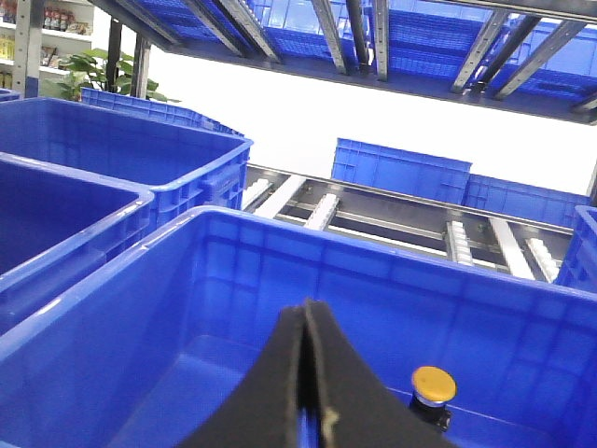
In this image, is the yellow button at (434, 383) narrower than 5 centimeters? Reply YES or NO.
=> YES.
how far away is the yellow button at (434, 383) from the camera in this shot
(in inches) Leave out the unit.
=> 16
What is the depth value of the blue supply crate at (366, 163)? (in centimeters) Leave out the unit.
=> 151
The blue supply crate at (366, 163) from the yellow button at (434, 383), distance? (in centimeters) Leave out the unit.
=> 115
